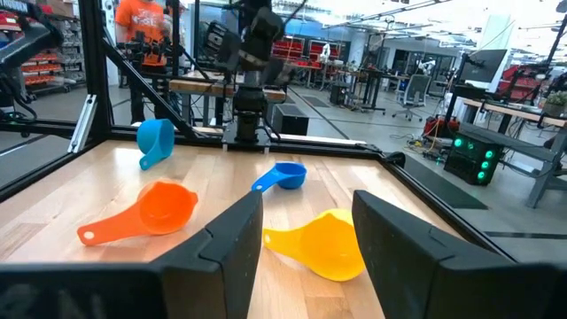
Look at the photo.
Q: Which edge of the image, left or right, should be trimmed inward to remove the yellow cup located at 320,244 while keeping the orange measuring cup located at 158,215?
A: right
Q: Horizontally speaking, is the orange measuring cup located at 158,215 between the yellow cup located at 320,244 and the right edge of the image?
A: no
